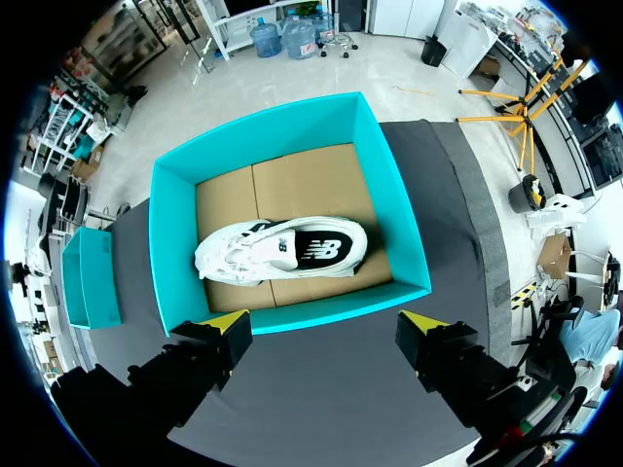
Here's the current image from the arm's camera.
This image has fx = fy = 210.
the white shoe near column 245, row 253, width
Don't use digits.
Seventy-five millimetres.
Range to the white logo near column 325, row 250? Don't use digits.
Three hundred six millimetres.
What's the range from the camera to the white shoe near column 245, row 253? Don't use digits.
Two hundred seventy-one millimetres.
